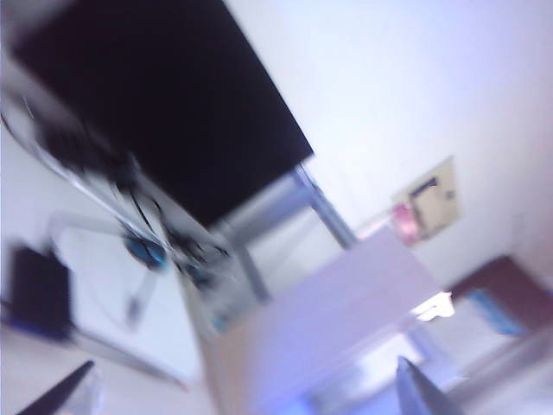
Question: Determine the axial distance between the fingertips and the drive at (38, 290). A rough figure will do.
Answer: 27 centimetres

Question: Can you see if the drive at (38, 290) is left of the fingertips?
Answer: yes

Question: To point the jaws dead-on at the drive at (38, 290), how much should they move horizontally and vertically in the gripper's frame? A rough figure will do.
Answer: left: 26 centimetres, then down: 21 centimetres

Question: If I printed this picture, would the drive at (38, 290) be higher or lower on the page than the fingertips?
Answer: higher

